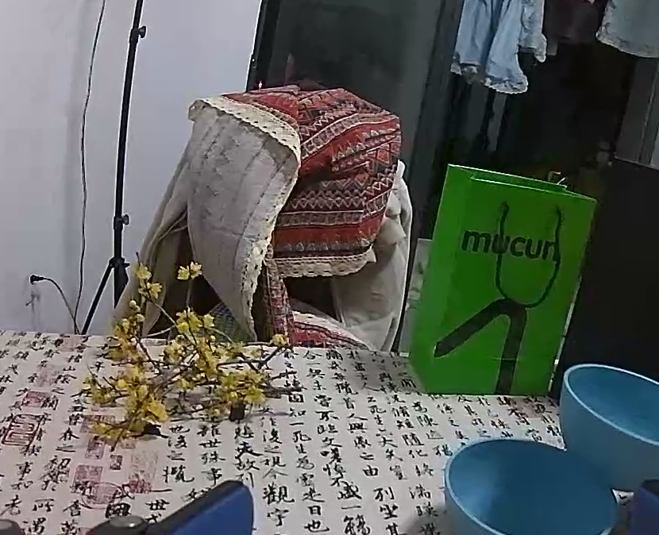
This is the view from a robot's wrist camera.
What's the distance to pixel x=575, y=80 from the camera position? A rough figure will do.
3.0 metres
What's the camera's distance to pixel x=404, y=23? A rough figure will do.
2.1 metres
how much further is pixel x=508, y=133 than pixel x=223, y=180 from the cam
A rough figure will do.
1.9 metres
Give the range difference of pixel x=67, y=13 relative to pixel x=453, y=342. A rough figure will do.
0.9 metres
